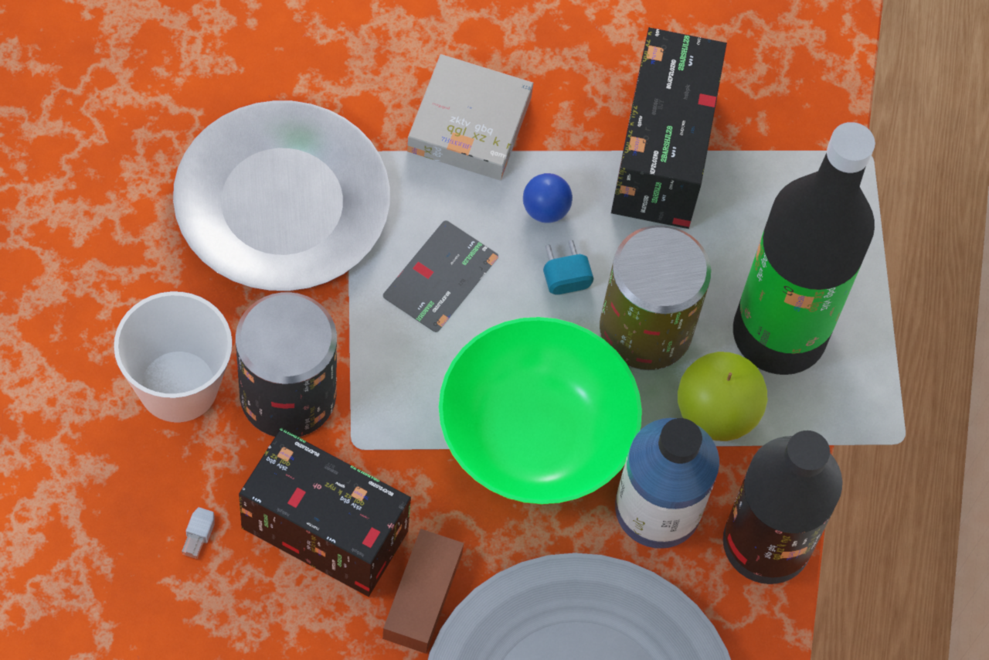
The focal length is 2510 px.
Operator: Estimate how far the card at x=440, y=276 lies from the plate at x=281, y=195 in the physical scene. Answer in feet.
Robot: 0.5
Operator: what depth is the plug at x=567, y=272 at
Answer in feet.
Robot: 6.5
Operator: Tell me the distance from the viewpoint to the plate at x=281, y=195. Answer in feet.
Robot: 6.6
